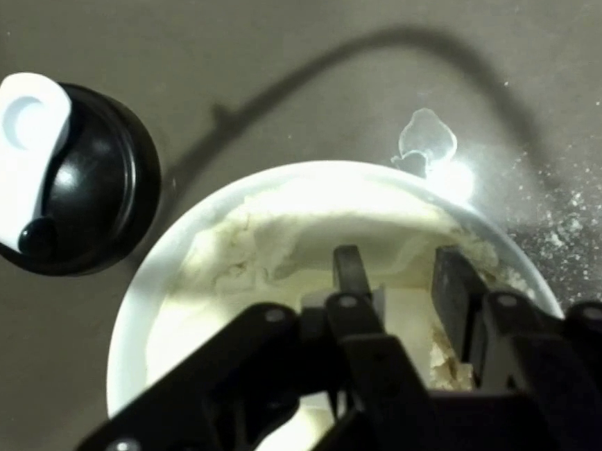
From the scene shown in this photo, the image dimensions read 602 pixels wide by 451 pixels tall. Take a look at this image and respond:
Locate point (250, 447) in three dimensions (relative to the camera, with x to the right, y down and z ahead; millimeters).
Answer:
(-11, 48, 110)

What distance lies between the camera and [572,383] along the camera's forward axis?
3.49 inches

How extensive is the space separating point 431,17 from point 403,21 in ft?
0.041

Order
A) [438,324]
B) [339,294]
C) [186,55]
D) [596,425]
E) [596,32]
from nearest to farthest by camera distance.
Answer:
[596,425] < [339,294] < [438,324] < [596,32] < [186,55]

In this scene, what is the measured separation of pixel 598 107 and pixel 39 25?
0.275 m

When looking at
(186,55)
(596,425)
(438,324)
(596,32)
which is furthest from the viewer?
(186,55)

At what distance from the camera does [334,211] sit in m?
0.179

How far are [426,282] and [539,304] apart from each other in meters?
0.039

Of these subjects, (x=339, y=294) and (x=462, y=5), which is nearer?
(x=339, y=294)

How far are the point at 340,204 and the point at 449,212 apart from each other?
0.037m

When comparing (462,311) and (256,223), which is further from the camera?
(256,223)

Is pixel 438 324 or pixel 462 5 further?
pixel 462 5

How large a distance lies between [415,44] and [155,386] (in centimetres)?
19.5

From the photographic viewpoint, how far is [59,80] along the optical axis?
10.56 inches

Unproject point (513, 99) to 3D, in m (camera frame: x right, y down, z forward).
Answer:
(0.094, -0.056, 0.225)

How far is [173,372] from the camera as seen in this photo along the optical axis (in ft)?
0.330

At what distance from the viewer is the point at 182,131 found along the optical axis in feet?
0.838

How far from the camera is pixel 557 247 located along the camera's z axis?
22.1 centimetres

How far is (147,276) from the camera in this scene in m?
0.187

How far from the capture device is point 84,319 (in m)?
0.266

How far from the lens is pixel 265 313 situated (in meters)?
0.119

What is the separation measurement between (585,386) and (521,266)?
0.076 m

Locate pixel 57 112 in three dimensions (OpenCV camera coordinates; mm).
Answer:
(-102, -48, 217)
